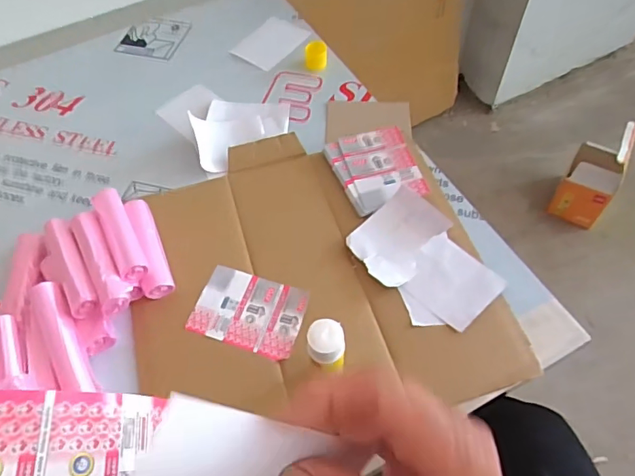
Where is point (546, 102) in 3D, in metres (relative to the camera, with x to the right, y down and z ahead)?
(0.598, -0.353, 1.320)

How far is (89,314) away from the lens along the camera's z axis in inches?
18.71

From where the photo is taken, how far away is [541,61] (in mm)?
1259

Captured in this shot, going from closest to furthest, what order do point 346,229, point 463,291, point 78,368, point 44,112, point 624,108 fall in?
point 78,368 < point 463,291 < point 346,229 < point 44,112 < point 624,108

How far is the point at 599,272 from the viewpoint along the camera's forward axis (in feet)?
3.392

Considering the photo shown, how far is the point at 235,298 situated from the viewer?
1.675ft

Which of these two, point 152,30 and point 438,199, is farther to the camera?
point 152,30

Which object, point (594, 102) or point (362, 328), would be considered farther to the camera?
point (594, 102)

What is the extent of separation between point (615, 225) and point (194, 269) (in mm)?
951

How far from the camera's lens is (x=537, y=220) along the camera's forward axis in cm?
109.7

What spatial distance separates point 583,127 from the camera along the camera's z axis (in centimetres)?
128.9

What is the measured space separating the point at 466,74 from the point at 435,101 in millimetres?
166

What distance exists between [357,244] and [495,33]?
898 millimetres

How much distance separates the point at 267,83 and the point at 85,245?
1.118 ft

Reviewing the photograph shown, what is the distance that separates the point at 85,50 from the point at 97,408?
2.243ft

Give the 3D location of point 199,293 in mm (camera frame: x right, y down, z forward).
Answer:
(-121, 58, 512)

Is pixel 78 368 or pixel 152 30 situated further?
pixel 152 30

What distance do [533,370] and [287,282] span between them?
0.251 m

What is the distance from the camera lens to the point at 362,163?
596mm

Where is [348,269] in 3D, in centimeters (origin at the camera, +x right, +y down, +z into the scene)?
(3.3, 3.4, 52.8)

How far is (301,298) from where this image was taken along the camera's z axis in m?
0.510

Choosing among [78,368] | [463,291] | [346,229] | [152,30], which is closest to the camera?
[78,368]

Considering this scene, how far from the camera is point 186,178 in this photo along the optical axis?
0.605 meters
